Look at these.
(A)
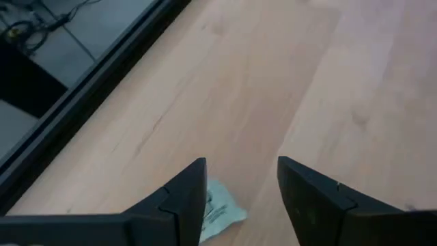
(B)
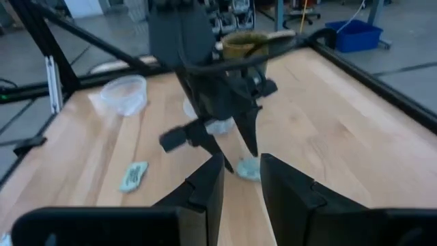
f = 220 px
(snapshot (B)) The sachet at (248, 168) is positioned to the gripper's right.
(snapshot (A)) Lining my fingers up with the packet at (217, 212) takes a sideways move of 1.1 centimetres left.
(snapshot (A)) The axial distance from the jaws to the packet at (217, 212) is 1.1 centimetres.
